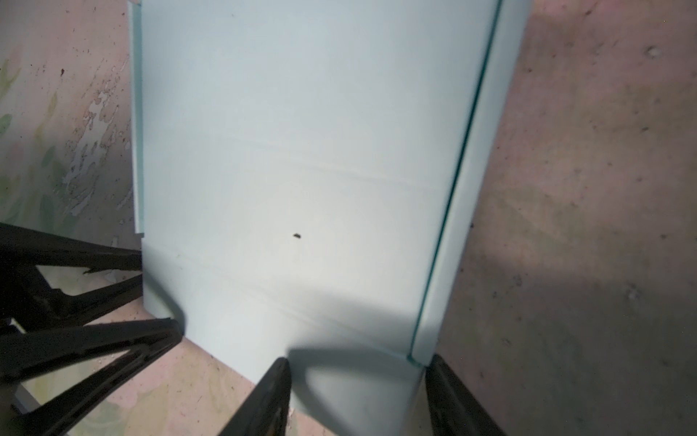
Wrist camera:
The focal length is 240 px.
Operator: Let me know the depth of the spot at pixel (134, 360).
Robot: 11 centimeters
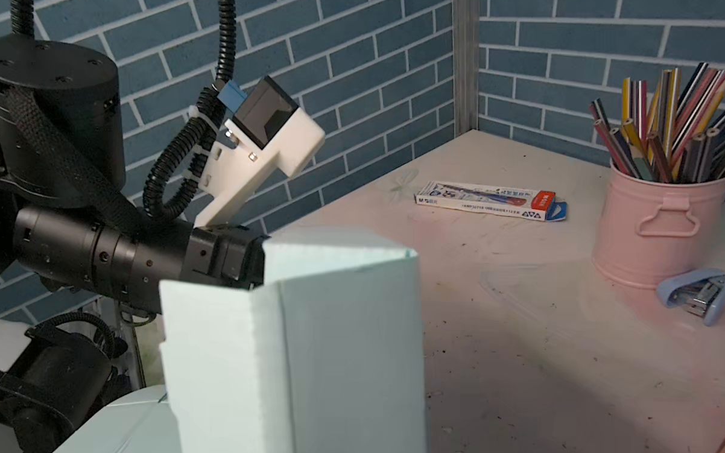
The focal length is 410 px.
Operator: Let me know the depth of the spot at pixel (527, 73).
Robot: 78 centimeters
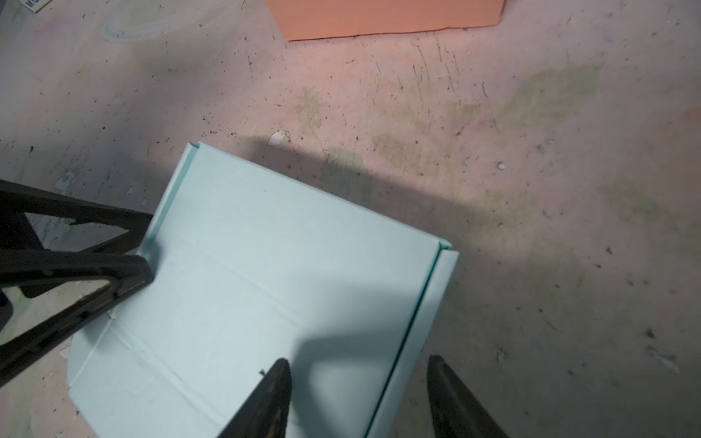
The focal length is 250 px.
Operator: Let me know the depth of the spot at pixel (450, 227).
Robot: 13 centimeters
